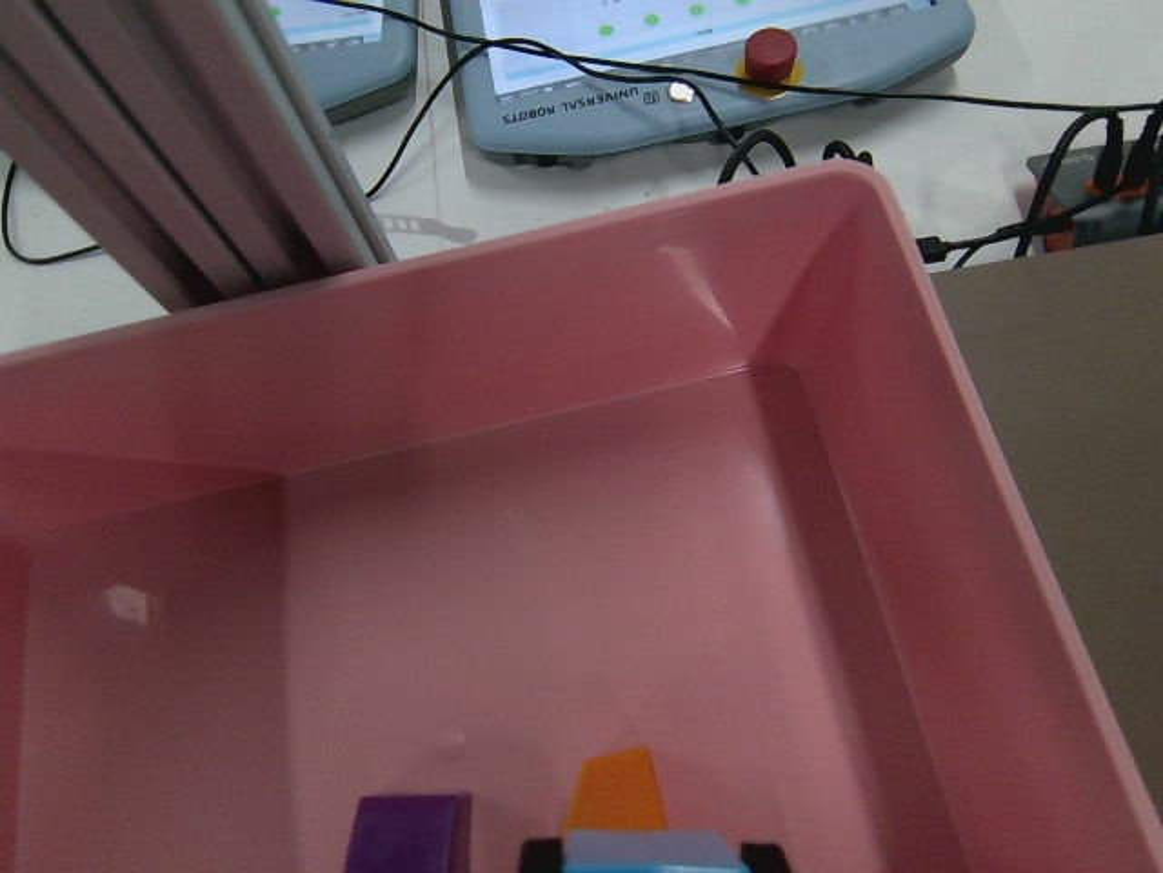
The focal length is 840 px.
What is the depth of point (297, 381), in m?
0.269
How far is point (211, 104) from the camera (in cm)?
18.2
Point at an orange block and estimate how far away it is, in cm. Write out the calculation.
Position in the image: (615, 799)
Edge pixels: (576, 789), (658, 789)
Apparent size = 658 - 576 = 82 px
Physical size: about 2.3 cm
Distance from the camera = focal length * physical size / apparent size = 840 * 2.3 / 82 = 23.6 cm
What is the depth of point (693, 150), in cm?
50.6
